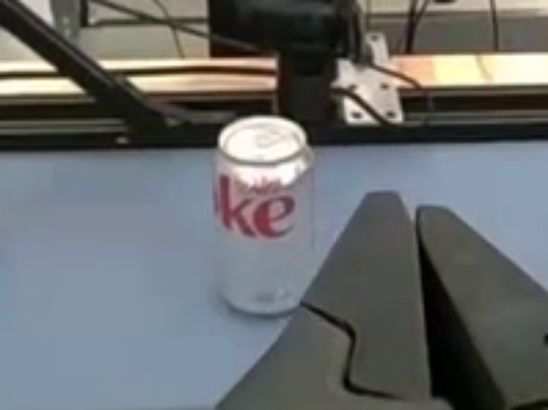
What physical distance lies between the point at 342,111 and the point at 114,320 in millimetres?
296

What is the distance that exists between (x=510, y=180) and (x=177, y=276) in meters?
0.29

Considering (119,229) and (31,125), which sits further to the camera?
(31,125)

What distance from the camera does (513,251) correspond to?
66.0 cm

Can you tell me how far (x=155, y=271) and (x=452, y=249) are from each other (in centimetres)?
58.1

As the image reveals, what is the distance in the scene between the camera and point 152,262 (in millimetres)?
670

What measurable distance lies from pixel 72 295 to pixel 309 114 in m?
0.27

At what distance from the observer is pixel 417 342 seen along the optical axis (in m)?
0.07

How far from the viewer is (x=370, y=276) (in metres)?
0.08

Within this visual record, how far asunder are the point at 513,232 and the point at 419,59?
0.30m

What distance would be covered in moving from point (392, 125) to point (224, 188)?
0.26 m

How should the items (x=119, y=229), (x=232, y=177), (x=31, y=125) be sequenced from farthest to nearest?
1. (x=31, y=125)
2. (x=119, y=229)
3. (x=232, y=177)

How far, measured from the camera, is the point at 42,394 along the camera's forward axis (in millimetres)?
567

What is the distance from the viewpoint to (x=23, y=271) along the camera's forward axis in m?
0.67

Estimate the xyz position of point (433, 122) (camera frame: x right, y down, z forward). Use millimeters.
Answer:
(143, -74, 790)

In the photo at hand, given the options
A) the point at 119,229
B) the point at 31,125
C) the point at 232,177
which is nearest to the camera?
the point at 232,177

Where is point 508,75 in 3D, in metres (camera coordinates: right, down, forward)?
(0.236, -0.130, 0.878)

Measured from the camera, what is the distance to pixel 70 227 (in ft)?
2.33

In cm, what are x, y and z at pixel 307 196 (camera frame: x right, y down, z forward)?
(2.2, -0.6, 57.7)

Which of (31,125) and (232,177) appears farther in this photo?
(31,125)

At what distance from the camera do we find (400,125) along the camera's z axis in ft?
2.57

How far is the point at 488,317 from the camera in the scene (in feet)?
0.25
